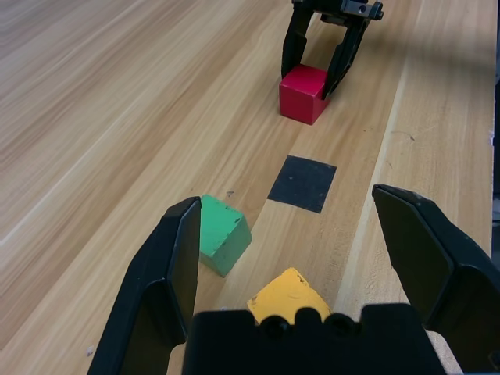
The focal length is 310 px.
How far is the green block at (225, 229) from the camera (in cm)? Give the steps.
Physical size ≈ 5.7 cm
Edges: (224, 277), (226, 204)
Size in pixels = √((226 - 224)² + (277 - 204)²) = 73 px
Distance = focal length × physical size / size in pixels = 310 × 5.7 / 73 = 24.2 cm
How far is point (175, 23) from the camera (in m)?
0.51
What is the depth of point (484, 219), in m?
0.24
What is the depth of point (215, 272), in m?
0.25
